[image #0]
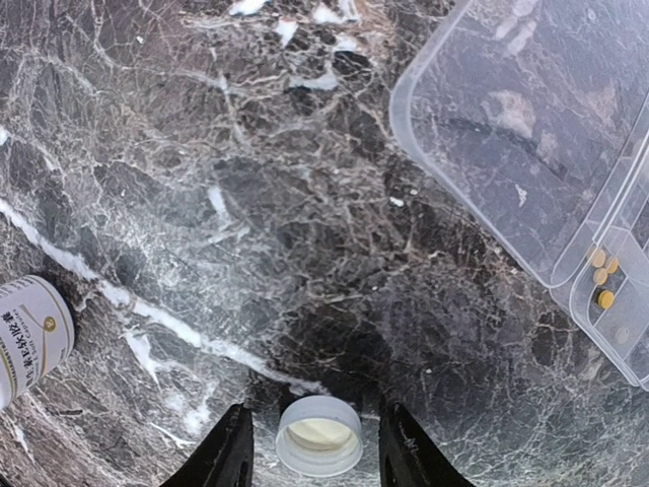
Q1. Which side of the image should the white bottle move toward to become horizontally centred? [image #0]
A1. right

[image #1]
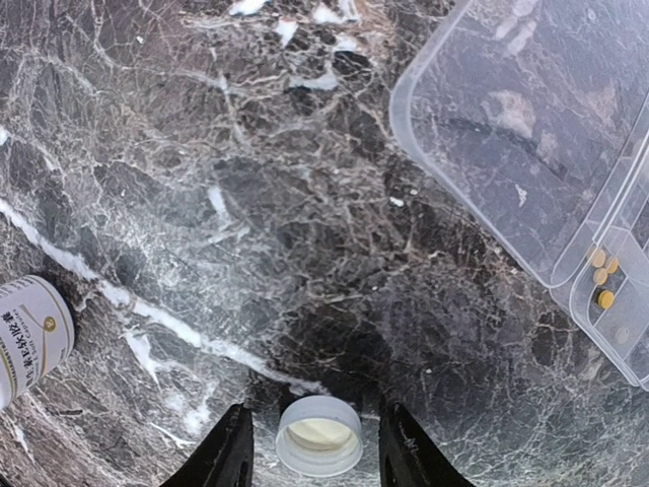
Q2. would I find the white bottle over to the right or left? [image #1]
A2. left

